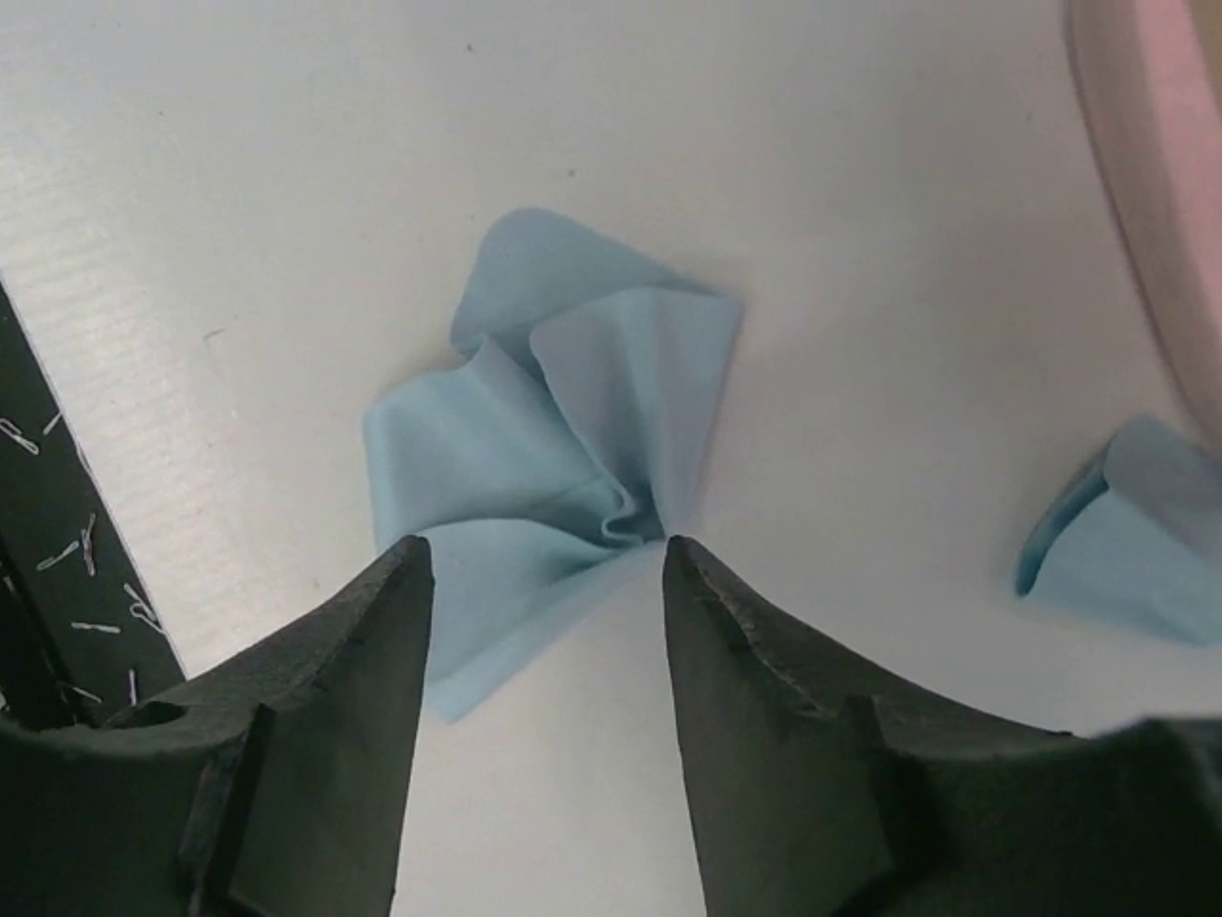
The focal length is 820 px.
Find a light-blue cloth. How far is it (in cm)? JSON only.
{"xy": [535, 447], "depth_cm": 20.5}
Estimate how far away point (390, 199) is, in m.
0.197
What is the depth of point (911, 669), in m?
0.232
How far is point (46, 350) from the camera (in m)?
0.191
